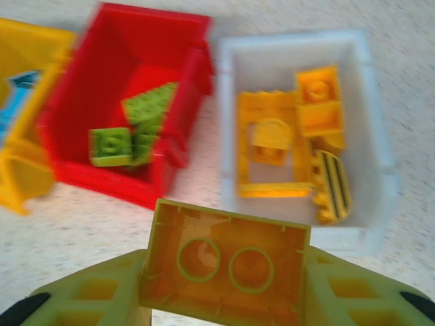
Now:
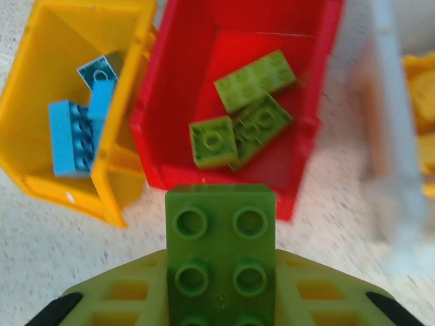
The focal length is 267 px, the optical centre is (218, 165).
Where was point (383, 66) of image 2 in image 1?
[222, 96]
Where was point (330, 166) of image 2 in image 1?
[209, 173]
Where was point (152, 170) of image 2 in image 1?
[56, 165]
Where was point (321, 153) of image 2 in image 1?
[204, 164]
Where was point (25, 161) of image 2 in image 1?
out of view
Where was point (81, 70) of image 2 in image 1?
[9, 80]
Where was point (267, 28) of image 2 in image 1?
[173, 65]
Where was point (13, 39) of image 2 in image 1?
out of view
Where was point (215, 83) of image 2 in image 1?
[123, 101]
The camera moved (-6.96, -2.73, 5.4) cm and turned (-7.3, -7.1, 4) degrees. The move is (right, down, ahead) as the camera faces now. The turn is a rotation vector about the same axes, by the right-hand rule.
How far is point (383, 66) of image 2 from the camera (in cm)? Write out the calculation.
In image 1: (222, 96)
Lens distortion: small
With the camera's turn undone = (222, 96) rotated by (7.3, 7.1, -4) degrees = (250, 56)
Shift in x = 250 - 383 = -133 px
Pixels from centre = 250 - 218 = 32 px
Depth = (focal length * move right - pixels from centre * move ahead) / shift = (267 * (-6.96) - 32 * 5.4) / (-133) = (-1858.32 - 172.8) / (-133) = -2031.12 / (-133) = 15.3 cm
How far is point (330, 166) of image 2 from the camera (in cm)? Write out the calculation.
In image 1: (209, 173)
Lens distortion: small
With the camera's turn undone = (209, 173) rotated by (7.3, 7.1, -4) degrees = (242, 138)
Shift in x = 242 - 330 = -88 px
Pixels from centre = 242 - 218 = 24 px
Depth = (focal length * move right - pixels from centre * move ahead) / shift = (267 * (-6.96) - 24 * 5.4) / (-88) = (-1858.32 - 129.6) / (-88) = -1987.92 / (-88) = 22.6 cm
